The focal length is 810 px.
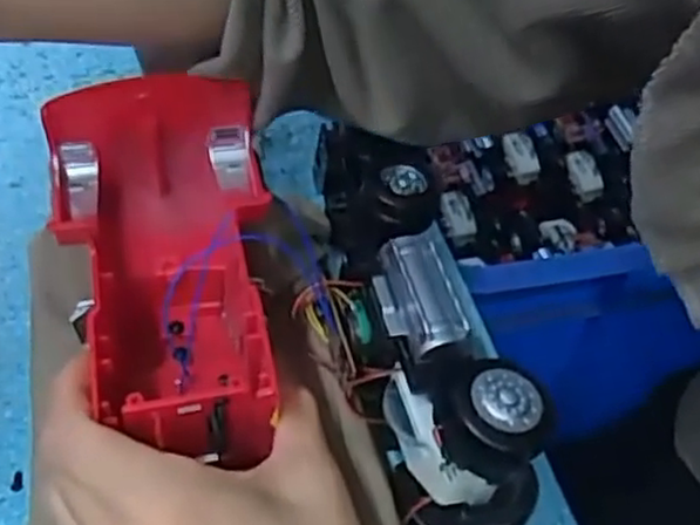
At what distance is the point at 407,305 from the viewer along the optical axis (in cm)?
30.1

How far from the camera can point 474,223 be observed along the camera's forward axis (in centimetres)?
76.9

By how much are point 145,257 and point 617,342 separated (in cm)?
31.4

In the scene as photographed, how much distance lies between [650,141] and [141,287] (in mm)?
182

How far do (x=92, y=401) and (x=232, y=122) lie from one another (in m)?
0.115

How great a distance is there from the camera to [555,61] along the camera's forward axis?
264 mm

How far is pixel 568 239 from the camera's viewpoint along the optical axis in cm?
70.1

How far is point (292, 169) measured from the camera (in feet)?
1.431

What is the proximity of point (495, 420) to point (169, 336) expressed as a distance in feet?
0.409

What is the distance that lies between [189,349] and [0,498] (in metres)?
0.092

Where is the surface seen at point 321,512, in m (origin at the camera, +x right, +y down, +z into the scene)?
(-0.009, 0.073, 0.245)

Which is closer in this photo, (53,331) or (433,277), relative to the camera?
(433,277)

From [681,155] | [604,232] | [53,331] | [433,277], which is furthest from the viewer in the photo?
[604,232]

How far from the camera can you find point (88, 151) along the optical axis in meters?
0.295

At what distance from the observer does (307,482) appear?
25.1cm

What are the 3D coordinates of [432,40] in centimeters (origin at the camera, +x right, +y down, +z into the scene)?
(2.7, -7.3, 26.2)

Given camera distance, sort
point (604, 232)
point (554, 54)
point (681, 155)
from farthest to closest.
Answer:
point (604, 232) > point (554, 54) > point (681, 155)

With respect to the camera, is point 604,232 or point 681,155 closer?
point 681,155

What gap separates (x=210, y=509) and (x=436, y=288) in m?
0.112

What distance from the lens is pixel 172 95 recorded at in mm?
287

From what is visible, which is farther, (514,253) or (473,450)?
(514,253)

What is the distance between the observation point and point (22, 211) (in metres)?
0.404

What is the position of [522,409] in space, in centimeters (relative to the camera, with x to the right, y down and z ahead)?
(5.4, 4.6, 26.4)
